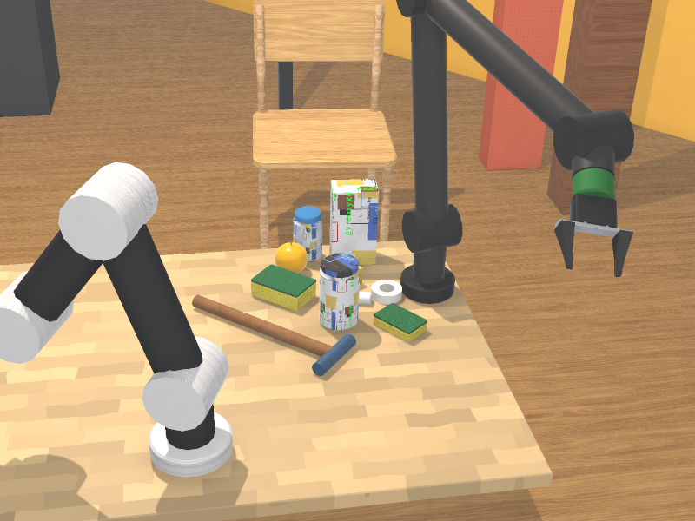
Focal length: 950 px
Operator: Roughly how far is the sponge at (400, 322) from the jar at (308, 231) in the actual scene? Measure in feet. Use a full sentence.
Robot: The sponge at (400, 322) and the jar at (308, 231) are 1.0 feet apart.
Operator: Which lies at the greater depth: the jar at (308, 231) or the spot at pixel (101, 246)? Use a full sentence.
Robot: Checking the jar at (308, 231) against the spot at pixel (101, 246), the farther from the camera turns out to be the jar at (308, 231).
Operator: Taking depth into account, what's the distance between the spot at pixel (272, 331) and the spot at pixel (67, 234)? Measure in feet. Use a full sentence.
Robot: Measured in 3D, the distance from the spot at pixel (272, 331) to the spot at pixel (67, 234) is 1.9 feet.
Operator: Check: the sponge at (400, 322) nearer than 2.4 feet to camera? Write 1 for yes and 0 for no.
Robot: 0
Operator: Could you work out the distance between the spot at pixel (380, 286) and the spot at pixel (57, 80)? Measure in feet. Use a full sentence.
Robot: The real-world distance between the spot at pixel (380, 286) and the spot at pixel (57, 80) is approximately 10.5 feet.
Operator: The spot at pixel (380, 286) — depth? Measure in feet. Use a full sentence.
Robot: The spot at pixel (380, 286) lies at roughly 6.4 feet from the camera.
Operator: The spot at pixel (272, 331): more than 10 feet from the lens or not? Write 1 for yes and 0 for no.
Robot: 0
